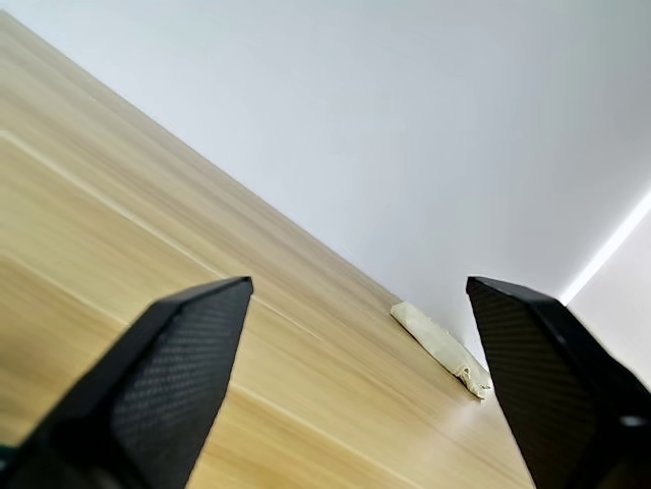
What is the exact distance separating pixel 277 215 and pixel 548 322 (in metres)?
0.574

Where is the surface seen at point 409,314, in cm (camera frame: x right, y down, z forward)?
(14.5, 9.6, 58.9)

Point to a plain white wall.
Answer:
[407,102]

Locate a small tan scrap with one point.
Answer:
(442, 347)

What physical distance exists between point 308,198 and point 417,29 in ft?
1.125

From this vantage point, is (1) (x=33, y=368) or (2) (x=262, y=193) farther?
(2) (x=262, y=193)

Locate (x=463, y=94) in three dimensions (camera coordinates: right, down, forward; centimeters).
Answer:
(24.2, -31.7, 57.8)

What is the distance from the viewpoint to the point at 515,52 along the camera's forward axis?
0.562 metres

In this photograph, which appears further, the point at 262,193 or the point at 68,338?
the point at 262,193

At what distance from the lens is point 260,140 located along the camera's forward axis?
22.19 inches

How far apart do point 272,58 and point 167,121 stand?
20.9 centimetres

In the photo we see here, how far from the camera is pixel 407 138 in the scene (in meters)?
0.593

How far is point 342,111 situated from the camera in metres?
0.561

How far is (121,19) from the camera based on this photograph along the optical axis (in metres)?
0.470

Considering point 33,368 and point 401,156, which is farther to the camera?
point 401,156

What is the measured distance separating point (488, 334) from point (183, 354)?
7.8 centimetres

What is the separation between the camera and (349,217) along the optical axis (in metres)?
0.640

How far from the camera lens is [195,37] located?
49.2 centimetres

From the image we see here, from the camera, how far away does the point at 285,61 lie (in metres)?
0.521
